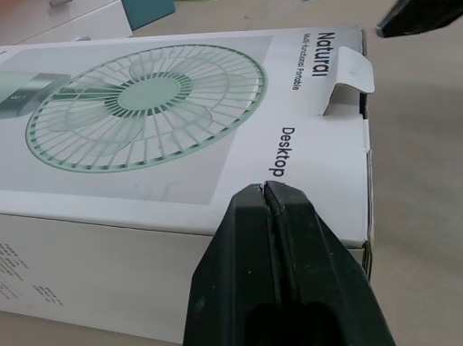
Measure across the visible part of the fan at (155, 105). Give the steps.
Actual span: about 10.4 cm
Endpoints: (27, 142), (265, 74)
Apparent span = sqrt((265 - 27)^2 + (142 - 74)^2) = 248 px
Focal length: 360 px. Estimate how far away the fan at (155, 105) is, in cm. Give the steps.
Distance = focal length * actual span / apparent span = 360 * 10.4 / 248 = 15.1 cm
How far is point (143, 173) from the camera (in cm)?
12.2
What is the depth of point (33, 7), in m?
0.401
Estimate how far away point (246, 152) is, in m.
0.125
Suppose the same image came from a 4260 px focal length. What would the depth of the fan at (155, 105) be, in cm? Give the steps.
Distance = focal length * actual span / apparent span = 4260 * 10.4 / 248 = 178.6 cm
